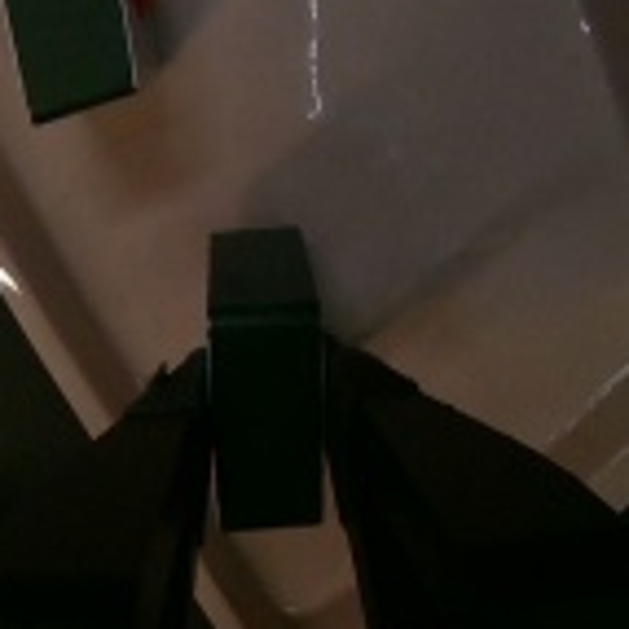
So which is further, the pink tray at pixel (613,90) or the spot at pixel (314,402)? the pink tray at pixel (613,90)
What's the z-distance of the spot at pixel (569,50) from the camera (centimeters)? 16.0 cm
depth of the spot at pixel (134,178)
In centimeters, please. 15.5 cm
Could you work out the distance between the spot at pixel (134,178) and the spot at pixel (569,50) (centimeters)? 10.1 cm
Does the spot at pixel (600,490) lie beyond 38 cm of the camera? no
